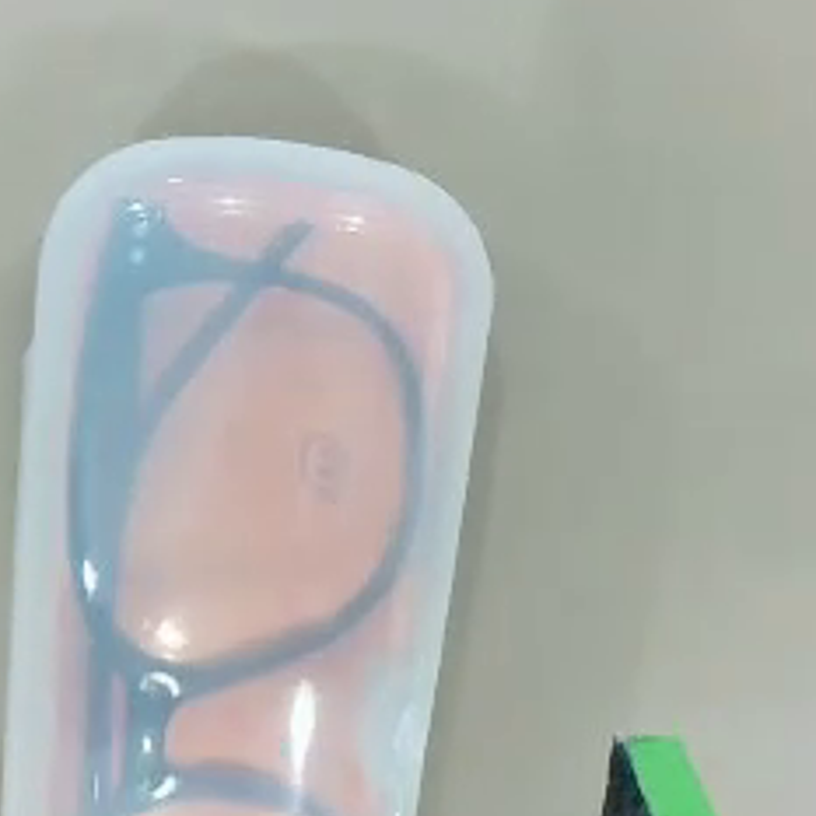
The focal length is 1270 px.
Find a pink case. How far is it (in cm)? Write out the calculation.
Location: (250, 635)
Edges: (10, 633), (433, 694)
Apparent size = sqrt((433 - 10)**2 + (694 - 633)**2) = 427 px
Physical size ~ 6.9 cm
Depth = focal length * physical size / apparent size = 1270 * 6.9 / 427 = 20.5 cm
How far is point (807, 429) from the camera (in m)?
0.197
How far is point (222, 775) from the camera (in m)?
0.203
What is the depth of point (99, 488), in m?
0.192
